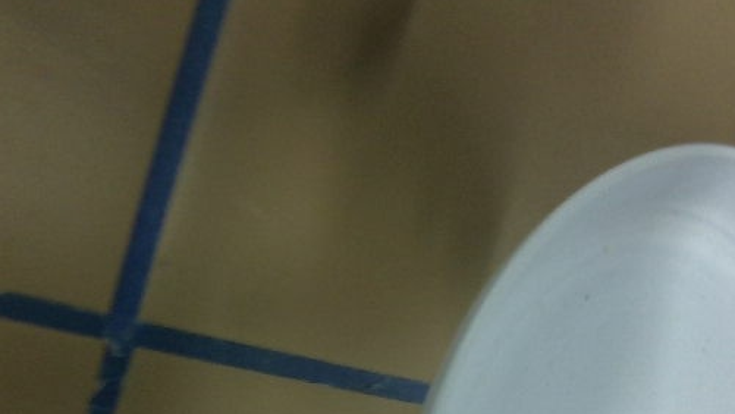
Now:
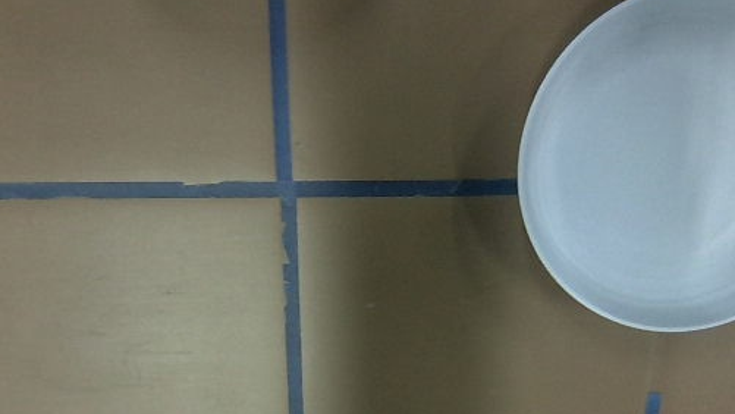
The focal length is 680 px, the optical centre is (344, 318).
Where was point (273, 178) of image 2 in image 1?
[103, 308]
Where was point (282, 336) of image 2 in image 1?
out of view
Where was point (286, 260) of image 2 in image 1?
out of view
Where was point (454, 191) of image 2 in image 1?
[371, 389]
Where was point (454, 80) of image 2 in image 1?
[417, 240]
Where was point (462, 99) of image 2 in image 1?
[421, 269]
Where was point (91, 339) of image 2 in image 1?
out of view
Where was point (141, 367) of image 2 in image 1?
out of view
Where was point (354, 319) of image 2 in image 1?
out of view
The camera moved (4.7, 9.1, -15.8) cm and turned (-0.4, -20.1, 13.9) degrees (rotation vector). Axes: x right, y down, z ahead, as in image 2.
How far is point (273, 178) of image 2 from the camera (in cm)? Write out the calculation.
In image 1: (103, 308)
Lens distortion: small
With the camera's turn undone = (103, 308) rotated by (0.4, 20.1, -13.9) degrees = (353, 331)
Shift in y = 331 − 178 = 153 px
Pixels from centre = 331 − 318 = 13 px
Depth = (focal length × move down − pixels from centre × move ahead) / shift = (680 × 9.1 − 13 × (-15.8)) / 153 = (6188 − (-205.4)) / 153 = 6393.4 / 153 = 41.8 cm
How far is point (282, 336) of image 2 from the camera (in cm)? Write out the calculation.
In image 1: out of view, so can't triangulate
Depth ≈ 44.5 cm
